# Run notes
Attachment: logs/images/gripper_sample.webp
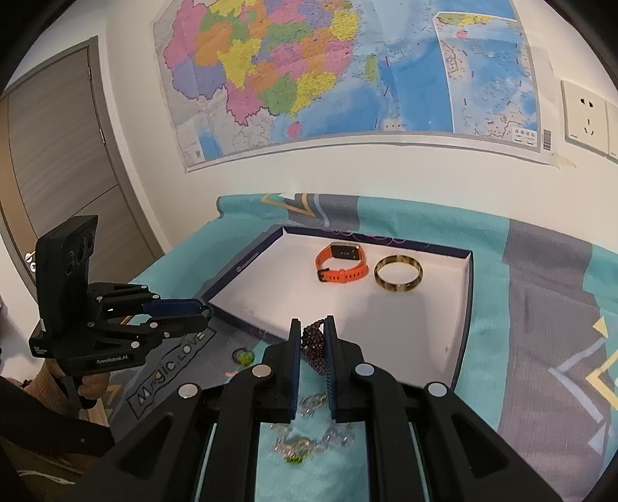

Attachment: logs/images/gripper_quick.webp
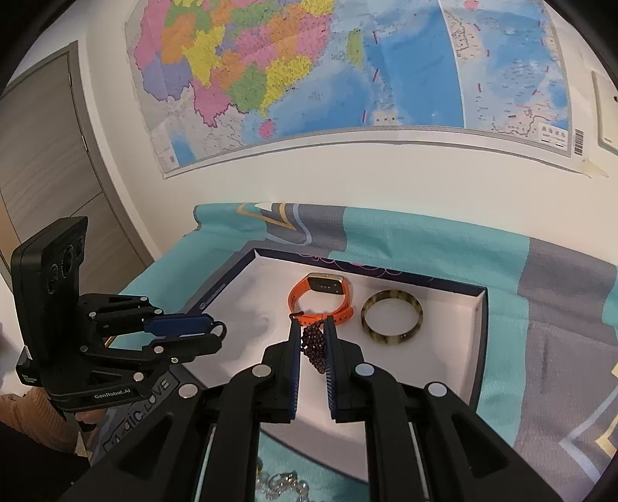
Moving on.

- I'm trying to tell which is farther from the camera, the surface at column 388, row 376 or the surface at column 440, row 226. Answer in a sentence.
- The surface at column 440, row 226 lies farther out.
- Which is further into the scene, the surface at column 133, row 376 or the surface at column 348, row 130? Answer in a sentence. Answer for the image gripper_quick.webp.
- The surface at column 348, row 130 sits farther back.
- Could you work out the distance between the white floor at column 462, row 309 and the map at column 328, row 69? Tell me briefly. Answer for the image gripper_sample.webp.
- Around 386 millimeters, point to point.
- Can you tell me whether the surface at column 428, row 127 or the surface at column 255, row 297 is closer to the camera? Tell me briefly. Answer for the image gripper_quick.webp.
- Going with the surface at column 428, row 127.
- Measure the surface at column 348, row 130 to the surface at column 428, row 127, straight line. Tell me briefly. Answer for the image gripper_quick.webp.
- roughly 100 millimeters
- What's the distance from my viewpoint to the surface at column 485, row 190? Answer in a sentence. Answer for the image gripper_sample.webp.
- The surface at column 485, row 190 sits about 258 millimeters away.
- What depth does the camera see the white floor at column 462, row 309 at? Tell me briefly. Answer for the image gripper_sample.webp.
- 214 millimeters, roughly.
